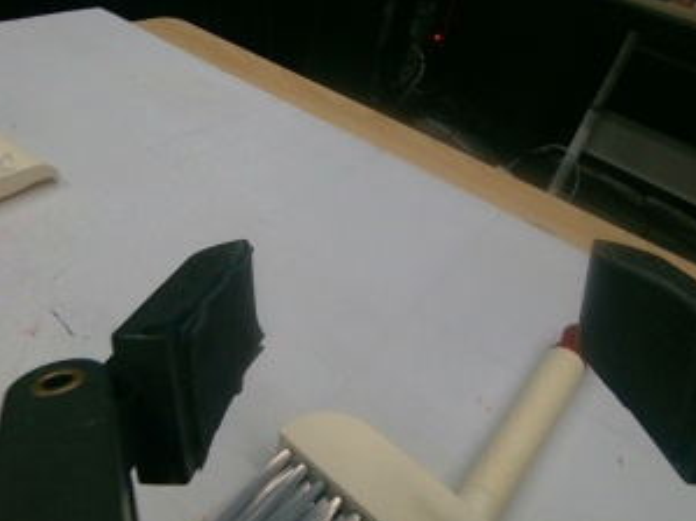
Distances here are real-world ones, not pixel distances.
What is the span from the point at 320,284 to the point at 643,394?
0.796 ft

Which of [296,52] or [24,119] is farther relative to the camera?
[296,52]

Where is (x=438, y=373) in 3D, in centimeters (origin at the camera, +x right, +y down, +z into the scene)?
(5.0, 6.2, 27.7)

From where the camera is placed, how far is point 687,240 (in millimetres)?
1689

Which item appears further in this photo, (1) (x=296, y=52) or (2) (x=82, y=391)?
(1) (x=296, y=52)

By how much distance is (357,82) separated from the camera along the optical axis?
1.72 meters

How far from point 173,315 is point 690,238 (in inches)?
80.25

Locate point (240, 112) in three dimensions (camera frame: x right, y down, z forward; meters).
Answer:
(-0.096, -0.134, 0.462)

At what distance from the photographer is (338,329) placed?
28.9cm

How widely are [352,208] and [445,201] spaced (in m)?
0.08

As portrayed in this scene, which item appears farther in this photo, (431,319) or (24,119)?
(24,119)

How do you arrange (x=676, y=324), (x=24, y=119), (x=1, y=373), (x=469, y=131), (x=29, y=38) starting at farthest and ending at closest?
(x=469, y=131)
(x=29, y=38)
(x=24, y=119)
(x=1, y=373)
(x=676, y=324)

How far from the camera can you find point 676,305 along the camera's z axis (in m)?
0.07

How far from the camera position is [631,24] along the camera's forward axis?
0.92 meters

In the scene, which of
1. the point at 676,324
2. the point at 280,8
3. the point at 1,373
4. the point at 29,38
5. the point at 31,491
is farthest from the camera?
the point at 280,8

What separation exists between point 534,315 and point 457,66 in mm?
1807

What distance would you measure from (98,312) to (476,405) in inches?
8.04

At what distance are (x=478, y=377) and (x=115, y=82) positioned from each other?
1.329 feet

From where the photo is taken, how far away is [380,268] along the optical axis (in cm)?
33.4

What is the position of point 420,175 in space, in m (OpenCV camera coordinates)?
(0.062, -0.073, 0.431)

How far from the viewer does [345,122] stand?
0.52 meters

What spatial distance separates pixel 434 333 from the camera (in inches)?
11.76

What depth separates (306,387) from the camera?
257 mm
